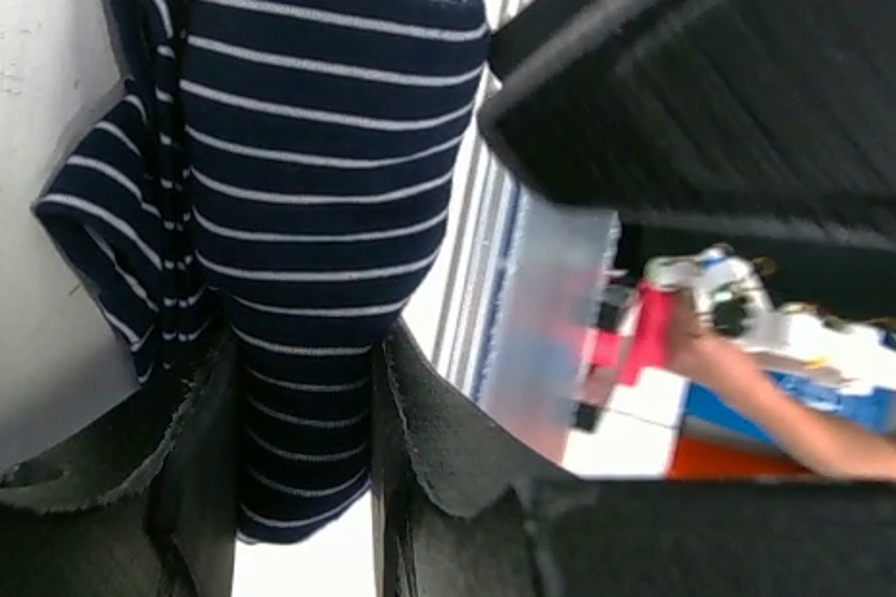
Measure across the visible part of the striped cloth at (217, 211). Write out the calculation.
Physical span ≈ 5.8 cm
Edges: (61, 174), (430, 263)
Span in the image = √((430 − 61)² + (263 − 174)²) = 380 px
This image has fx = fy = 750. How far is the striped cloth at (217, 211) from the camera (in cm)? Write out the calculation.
Distance = focal length × physical span ÷ span in the image = 750 × 5.8 ÷ 380 = 11.4 cm
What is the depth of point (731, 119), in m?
0.064
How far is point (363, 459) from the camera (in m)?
0.134
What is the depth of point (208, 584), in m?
0.092
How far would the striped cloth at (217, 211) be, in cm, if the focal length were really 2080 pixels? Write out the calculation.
Distance = focal length × physical span ÷ span in the image = 2080 × 5.8 ÷ 380 = 31.7 cm
